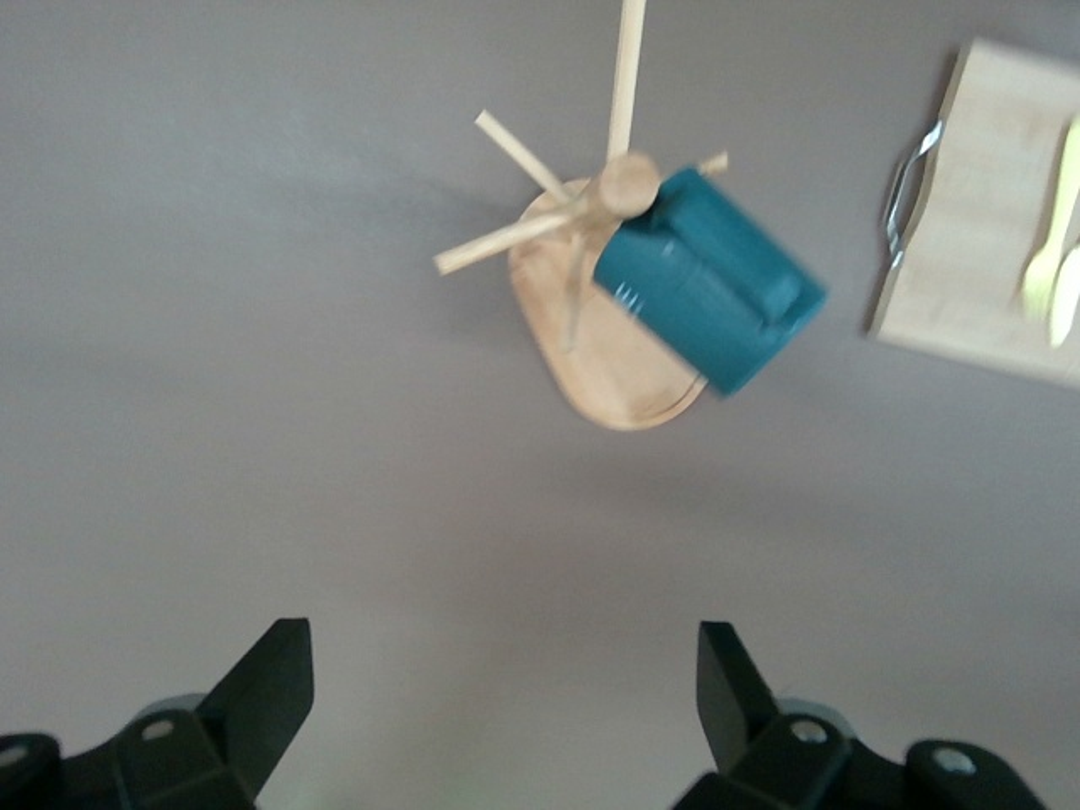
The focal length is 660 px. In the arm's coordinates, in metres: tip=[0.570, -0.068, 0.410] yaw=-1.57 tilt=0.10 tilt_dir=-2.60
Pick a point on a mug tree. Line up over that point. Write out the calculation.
Mug tree: pixel (608, 363)
Going straight down, the gripper lands at: (508, 401)
Gap right in the picture: about 0.086 m
Gap up in the picture: about 0.032 m
Picture right, in the arm's axes = (cos(yaw), sin(yaw)) = (cos(-1.57), sin(-1.57)) = (0.001, -1.000)
Picture up, in the arm's axes = (-sin(yaw), cos(yaw)) = (1.000, 0.001)
Move = gap right * picture right + gap up * picture up = 0.086 * (0.001, -1.000) + 0.032 * (1.000, 0.001) = (0.032, -0.086) m
New position = tip + move = (0.570, -0.068) + (0.032, -0.086) = (0.602, -0.154) m
Length of the move = sqrt(0.032^2 + (-0.086)^2) = 0.092 m
Lined up already (within 0.02 m)? 0.092 >= 0.02, so no
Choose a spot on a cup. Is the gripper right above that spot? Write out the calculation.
Cup: pixel (709, 280)
Going straight down, the gripper lands at: (508, 401)
Gap right in the picture: about 0.095 m
Gap up in the picture: about 0.096 m
Picture right, in the arm's axes = (cos(yaw), sin(yaw)) = (cos(-1.57), sin(-1.57)) = (0.001, -1.000)
Picture up, in the arm's axes = (-sin(yaw), cos(yaw)) = (1.000, 0.001)
Move = gap right * picture right + gap up * picture up = 0.095 * (0.001, -1.000) + 0.096 * (1.000, 0.001) = (0.096, -0.095) m
New position = tip + move = (0.570, -0.068) + (0.096, -0.095) = (0.666, -0.163) m
Length of the move = sqrt(0.096^2 + (-0.095)^2) = 0.135 m
Lined up (within 0.02 m)? 0.135 >= 0.02, so no
